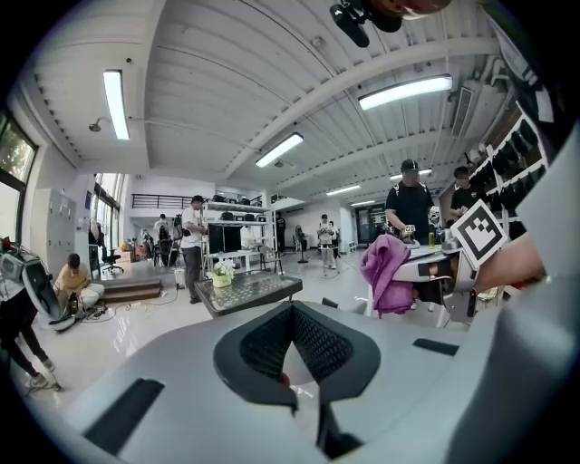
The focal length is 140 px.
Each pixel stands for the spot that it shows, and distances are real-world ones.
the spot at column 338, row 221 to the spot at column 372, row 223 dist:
1.89 m
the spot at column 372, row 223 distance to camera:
6.04 m
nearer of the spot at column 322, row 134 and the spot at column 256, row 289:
the spot at column 256, row 289
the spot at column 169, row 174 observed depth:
2.60 m
